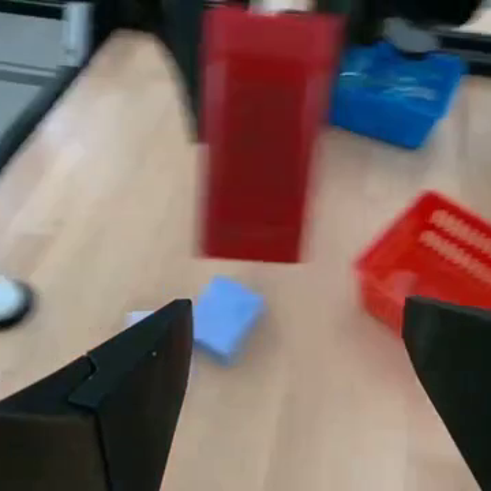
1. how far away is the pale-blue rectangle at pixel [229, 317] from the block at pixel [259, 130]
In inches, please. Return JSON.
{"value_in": 10.0}
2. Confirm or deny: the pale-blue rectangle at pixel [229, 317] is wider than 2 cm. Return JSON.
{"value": true}
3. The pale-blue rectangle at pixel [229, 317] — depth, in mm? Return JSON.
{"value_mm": 337}
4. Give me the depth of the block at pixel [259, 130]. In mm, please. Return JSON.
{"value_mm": 96}
